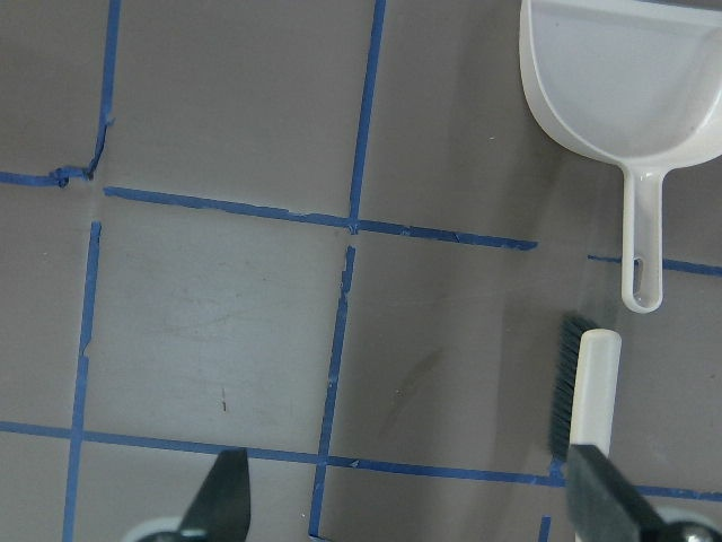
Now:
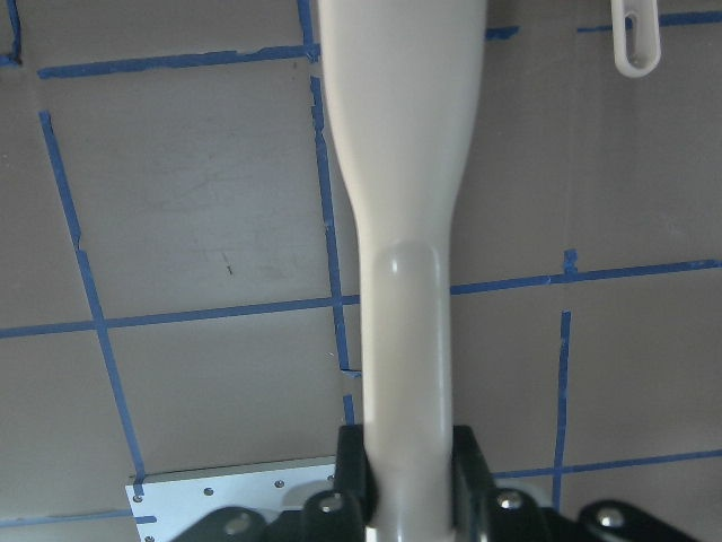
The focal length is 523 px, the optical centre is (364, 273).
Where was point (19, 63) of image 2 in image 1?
[90, 178]
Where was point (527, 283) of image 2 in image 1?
[512, 479]
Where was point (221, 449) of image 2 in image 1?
out of view
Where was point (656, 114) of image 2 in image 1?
[649, 342]
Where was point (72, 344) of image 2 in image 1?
[40, 450]
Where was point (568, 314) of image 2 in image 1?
[547, 520]
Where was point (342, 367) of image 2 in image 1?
[311, 532]
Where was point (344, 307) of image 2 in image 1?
[328, 468]
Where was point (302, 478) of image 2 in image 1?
out of view
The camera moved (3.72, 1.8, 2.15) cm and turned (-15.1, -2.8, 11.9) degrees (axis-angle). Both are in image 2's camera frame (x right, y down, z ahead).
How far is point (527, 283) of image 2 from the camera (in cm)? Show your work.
In image 1: (512, 479)
Lens distortion: small
With the camera's turn undone = (512, 479) rotated by (15.1, 2.8, -11.9) degrees = (555, 299)
Disparity in x = 555 - 527 = 28 px
Pixels from centre = 555 - 364 = 191 px
Depth = (focal length * move right - pixels from centre * move ahead) / disparity = (523 * 3.72 - 191 * 2.15) / 28 = (1945.56 - 410.65) / 28 = 1534.91 / 28 = 54.8 cm
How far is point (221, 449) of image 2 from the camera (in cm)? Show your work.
In image 1: out of view, so can't triangulate
Estimated depth: about 58.9 cm
